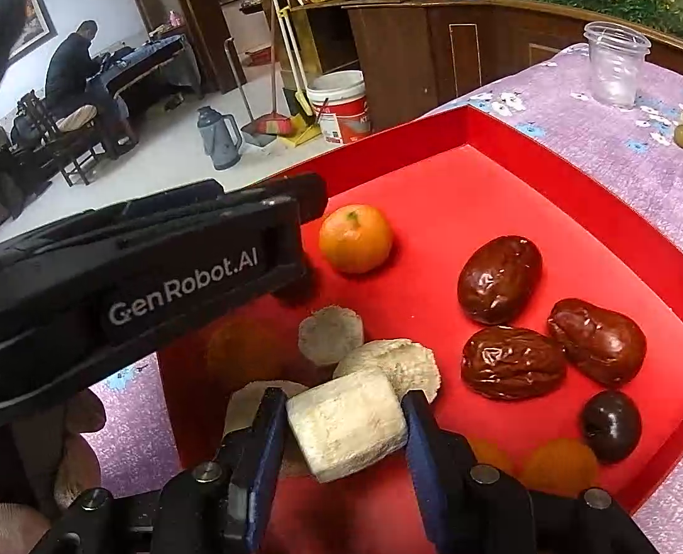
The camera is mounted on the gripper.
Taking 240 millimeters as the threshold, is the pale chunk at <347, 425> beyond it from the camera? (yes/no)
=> No.
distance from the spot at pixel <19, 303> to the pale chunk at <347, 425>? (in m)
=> About 0.085 meters.
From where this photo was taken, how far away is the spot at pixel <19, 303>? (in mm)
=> About 43 millimeters.
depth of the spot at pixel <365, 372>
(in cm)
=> About 11.4 centimeters.
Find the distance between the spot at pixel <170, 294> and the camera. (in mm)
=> About 65 millimeters.
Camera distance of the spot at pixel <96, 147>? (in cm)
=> About 297.1 centimeters.
